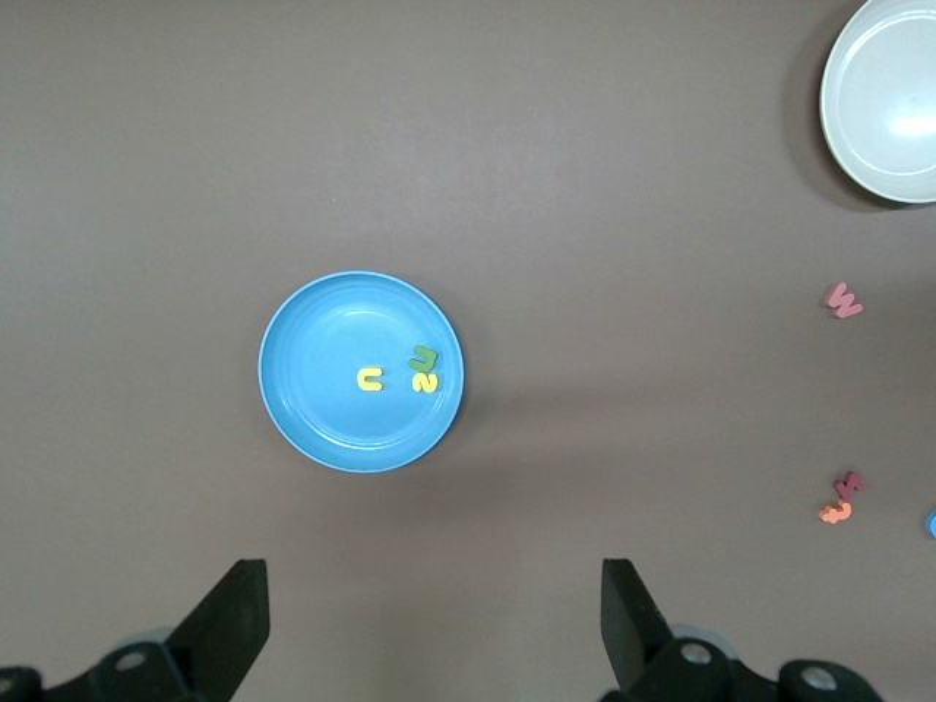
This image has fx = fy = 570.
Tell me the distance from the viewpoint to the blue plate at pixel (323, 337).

22.0 inches

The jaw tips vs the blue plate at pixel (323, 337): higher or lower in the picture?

lower

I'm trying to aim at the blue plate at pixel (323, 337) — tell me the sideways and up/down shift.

5.4 inches left, then 1.9 inches up

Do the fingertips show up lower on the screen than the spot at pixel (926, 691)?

no

